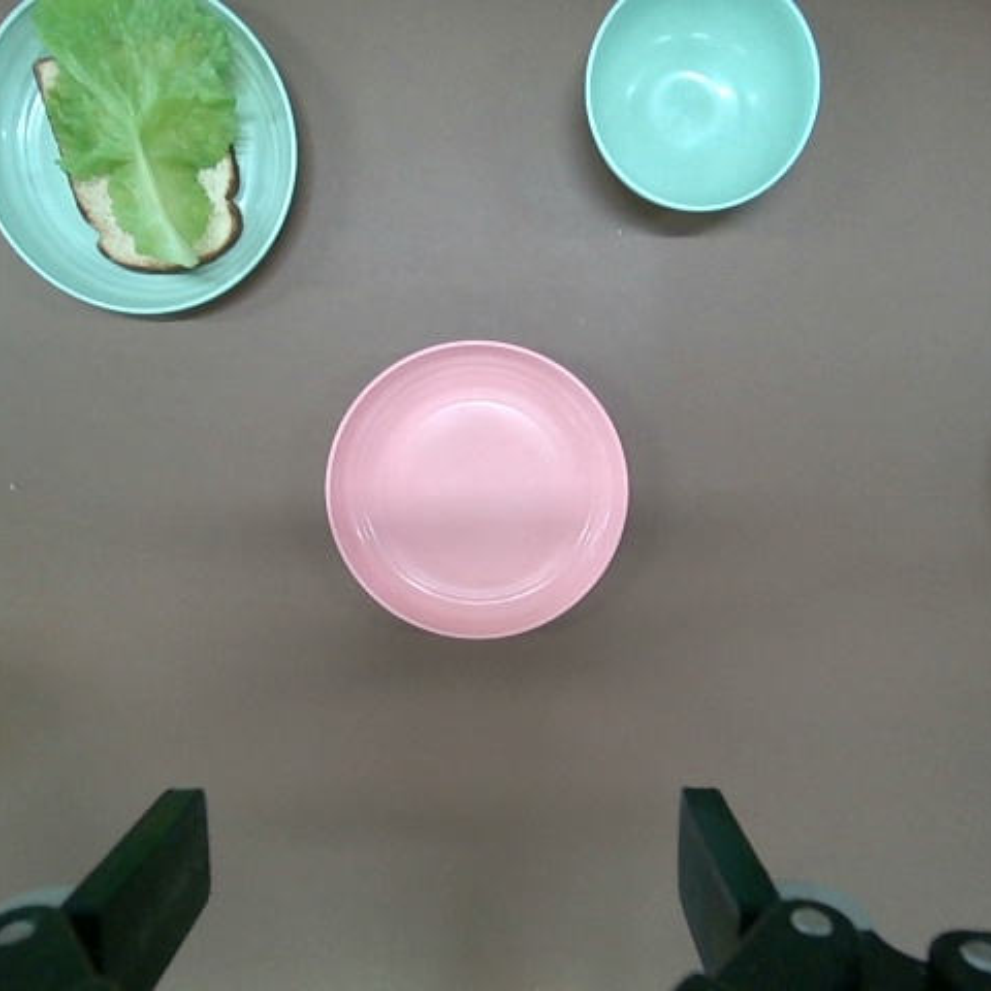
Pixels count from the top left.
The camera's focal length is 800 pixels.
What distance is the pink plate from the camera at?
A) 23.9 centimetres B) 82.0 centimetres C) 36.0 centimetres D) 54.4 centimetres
D) 54.4 centimetres
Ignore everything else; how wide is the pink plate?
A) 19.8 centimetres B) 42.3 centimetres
A) 19.8 centimetres
